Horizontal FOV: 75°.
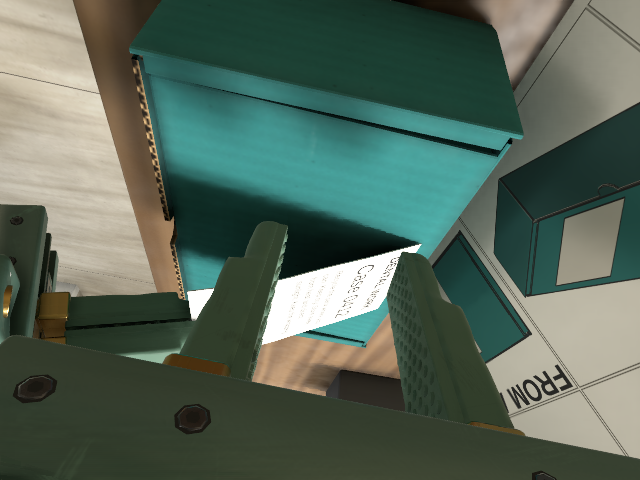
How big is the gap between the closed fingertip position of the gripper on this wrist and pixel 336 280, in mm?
56

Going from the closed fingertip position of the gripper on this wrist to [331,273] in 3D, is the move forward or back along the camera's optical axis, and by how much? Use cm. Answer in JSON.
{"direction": "forward", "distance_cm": 4.6}

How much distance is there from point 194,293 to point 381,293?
11.6cm

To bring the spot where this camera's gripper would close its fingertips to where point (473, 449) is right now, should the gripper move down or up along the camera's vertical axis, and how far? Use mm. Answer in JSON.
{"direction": "down", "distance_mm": 23}

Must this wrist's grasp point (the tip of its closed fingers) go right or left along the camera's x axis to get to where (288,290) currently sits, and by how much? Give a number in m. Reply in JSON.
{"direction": "left", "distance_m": 0.022}

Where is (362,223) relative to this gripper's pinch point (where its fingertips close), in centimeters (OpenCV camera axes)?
(1.4, -1.6, 5.2)

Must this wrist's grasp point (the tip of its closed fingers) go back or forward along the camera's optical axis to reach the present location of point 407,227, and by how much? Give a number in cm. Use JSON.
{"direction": "forward", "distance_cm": 5.0}

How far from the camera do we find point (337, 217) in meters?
0.20

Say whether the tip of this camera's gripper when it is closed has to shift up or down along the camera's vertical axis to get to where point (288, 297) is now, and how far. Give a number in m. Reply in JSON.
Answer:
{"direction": "down", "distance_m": 0.020}

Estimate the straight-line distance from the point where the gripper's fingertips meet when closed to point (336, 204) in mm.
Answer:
50

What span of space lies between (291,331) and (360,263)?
0.230ft

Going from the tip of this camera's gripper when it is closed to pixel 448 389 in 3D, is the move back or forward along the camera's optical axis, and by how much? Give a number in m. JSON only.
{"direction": "back", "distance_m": 0.061}

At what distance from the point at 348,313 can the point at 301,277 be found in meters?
0.08

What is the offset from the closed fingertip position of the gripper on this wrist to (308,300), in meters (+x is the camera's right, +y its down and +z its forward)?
(-0.013, 0.023, 0.062)

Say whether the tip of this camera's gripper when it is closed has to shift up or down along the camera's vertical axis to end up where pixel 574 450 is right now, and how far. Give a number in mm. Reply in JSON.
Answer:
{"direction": "down", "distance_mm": 25}

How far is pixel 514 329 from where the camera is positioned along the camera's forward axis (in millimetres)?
260

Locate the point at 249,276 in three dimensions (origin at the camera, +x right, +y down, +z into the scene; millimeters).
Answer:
(-19, 10, 111)

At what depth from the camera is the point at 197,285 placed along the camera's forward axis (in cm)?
28.4

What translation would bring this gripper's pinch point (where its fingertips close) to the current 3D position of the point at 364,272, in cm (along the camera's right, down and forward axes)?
(1.6, 0.9, 6.0)

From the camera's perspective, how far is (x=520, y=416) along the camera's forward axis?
10.74 inches
